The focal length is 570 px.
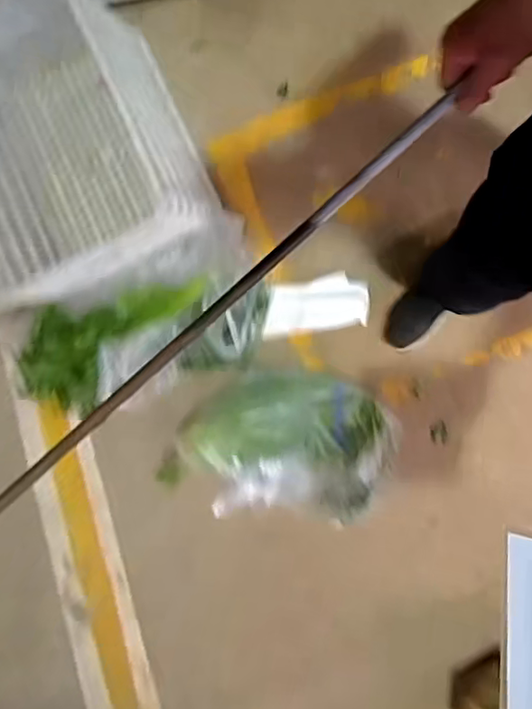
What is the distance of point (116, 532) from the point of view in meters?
1.577

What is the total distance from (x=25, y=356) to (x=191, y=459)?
426 millimetres

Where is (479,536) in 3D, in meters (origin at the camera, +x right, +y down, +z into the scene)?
(0.471, 0.367, 1.340)

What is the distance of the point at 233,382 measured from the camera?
1.442 m

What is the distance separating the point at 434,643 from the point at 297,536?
1.240ft

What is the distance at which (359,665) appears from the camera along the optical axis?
5.112 feet

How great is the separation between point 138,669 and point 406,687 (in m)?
0.569

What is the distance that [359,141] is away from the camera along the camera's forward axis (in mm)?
1282

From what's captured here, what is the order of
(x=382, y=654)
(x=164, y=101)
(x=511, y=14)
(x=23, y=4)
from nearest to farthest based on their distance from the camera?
(x=511, y=14)
(x=23, y=4)
(x=164, y=101)
(x=382, y=654)

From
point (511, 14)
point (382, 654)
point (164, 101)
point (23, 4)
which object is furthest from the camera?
point (382, 654)

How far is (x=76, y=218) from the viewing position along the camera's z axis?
55.27 inches

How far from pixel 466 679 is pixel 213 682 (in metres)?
0.547

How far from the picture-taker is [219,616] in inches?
62.97

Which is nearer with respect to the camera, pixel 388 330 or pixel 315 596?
pixel 388 330

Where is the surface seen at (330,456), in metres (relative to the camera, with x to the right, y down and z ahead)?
(0.149, 0.184, 1.306)

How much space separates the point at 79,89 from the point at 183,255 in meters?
0.539

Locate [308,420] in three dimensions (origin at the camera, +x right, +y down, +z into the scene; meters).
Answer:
(0.104, 0.114, 1.310)

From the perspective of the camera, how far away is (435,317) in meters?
1.308

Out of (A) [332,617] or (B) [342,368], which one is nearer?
(B) [342,368]

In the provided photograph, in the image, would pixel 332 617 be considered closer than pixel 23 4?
No

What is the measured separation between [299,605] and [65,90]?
1.357m

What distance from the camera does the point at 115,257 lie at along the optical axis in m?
1.334

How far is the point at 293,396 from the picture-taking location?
134.6 cm
